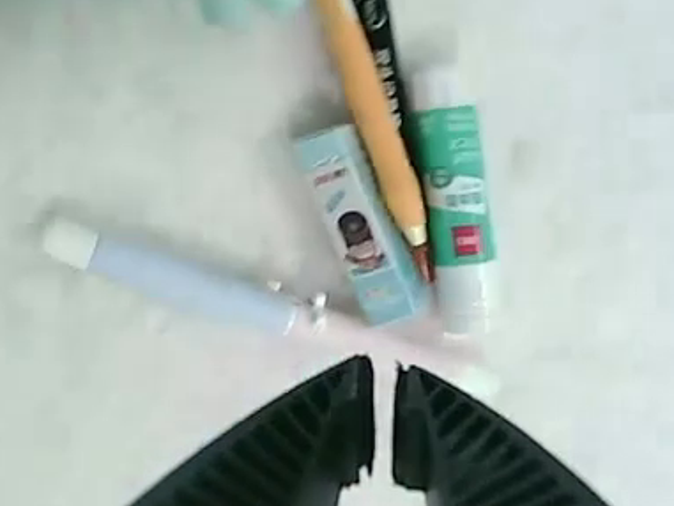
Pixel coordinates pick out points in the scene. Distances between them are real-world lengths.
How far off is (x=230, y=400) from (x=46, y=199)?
85 mm

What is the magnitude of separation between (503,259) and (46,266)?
15.1 centimetres

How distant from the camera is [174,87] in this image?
0.259 meters

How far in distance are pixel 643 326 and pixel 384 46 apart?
0.151 metres

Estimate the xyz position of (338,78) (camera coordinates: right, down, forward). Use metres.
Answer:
(0.001, -0.059, 0.270)

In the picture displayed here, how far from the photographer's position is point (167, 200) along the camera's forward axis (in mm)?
262

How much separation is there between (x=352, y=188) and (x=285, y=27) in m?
0.057

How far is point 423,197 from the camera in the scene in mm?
277

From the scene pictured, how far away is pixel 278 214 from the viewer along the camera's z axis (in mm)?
270

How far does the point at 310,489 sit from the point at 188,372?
0.532 ft

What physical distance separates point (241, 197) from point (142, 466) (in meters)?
0.092

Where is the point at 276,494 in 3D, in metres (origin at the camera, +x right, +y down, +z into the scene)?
(-0.008, 0.031, 0.103)

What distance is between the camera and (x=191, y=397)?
0.873 feet

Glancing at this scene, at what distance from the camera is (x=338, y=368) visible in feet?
0.435

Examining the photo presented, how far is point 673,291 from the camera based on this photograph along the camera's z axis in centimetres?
31.0

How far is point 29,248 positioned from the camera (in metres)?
0.255

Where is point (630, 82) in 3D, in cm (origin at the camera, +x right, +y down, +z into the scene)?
(10.8, -6.3, 28.6)

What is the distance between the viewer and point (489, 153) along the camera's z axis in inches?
10.99
